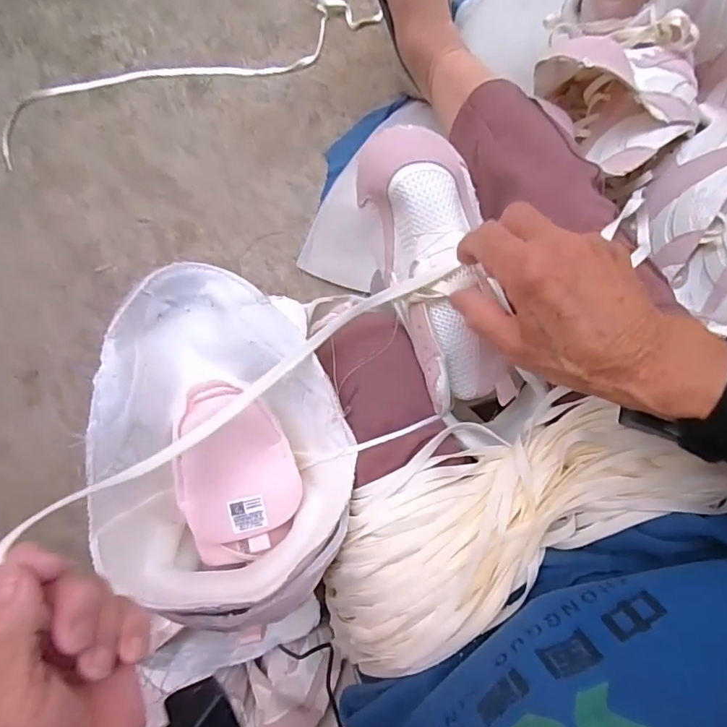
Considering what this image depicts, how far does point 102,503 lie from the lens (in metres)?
0.32

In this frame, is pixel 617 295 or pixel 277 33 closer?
pixel 617 295

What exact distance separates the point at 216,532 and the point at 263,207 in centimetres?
52.3

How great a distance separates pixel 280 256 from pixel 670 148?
1.636ft

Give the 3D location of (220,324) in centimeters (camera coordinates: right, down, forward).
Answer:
(-9.5, -2.4, 34.2)

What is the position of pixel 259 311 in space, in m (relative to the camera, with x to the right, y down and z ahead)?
(-0.067, -0.032, 0.333)

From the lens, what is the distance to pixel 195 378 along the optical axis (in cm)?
34.7

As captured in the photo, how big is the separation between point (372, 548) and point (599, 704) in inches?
6.64

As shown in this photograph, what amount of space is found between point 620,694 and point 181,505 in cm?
28.7

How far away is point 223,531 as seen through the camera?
371mm

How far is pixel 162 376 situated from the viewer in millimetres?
334

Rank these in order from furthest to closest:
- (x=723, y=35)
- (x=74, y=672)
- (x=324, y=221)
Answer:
(x=324, y=221)
(x=723, y=35)
(x=74, y=672)

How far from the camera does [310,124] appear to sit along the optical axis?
750mm

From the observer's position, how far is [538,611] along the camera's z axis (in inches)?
10.71

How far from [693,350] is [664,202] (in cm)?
35.4

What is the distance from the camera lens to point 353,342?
37.9cm

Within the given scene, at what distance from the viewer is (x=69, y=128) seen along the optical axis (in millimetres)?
832

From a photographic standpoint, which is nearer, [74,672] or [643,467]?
[74,672]

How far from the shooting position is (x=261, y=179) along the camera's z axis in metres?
0.76

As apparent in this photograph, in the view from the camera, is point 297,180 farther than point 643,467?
Yes

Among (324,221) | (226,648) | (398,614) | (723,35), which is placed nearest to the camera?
(398,614)

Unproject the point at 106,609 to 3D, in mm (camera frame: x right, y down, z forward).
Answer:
(-118, 114, 225)

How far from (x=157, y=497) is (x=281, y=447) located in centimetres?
9.3
